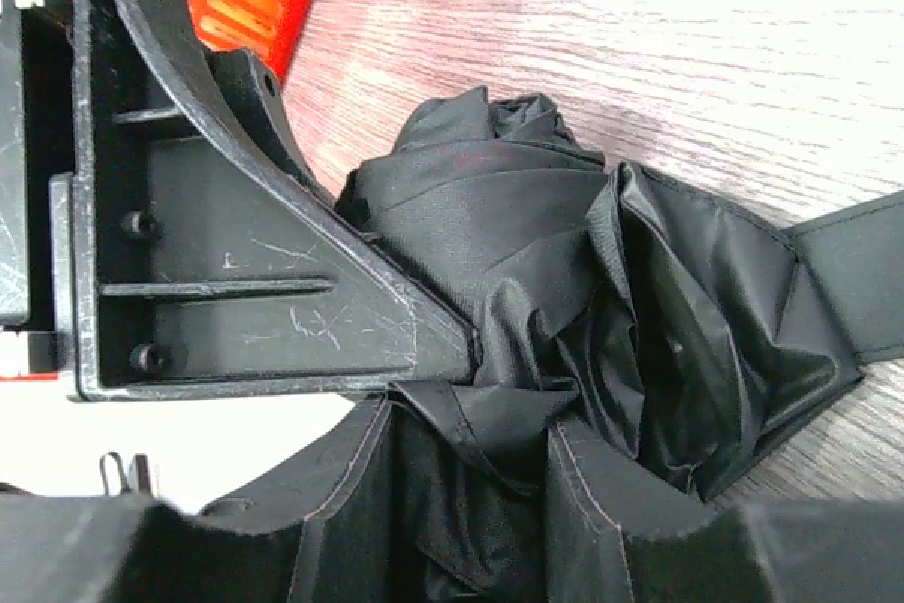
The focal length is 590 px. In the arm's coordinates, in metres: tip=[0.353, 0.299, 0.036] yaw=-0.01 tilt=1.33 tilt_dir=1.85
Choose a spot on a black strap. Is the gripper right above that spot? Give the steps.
Black strap: at (883, 255)
Where the gripper would land: (541, 411)
Offset right in the image ≈ 0.088 m
Offset up in the image ≈ 0.016 m
Image right, in the arm's axes = (cos(yaw), sin(yaw)) = (cos(-0.01), sin(-0.01)) = (1.000, -0.010)
Image up, in the arm's axes = (-sin(yaw), cos(yaw)) = (0.010, 1.000)
Move = offset right × image right + offset up × image up = 0.088 × (1.000, -0.010) + 0.016 × (0.010, 1.000) = (0.088, 0.015) m
New position = tip + move = (0.353, 0.299) + (0.088, 0.015) = (0.441, 0.314) m
Distance to move = √(0.088² + 0.015²) = 0.089 m
Lined up (within 0.02 m)? 0.089 ≥ 0.02, so no
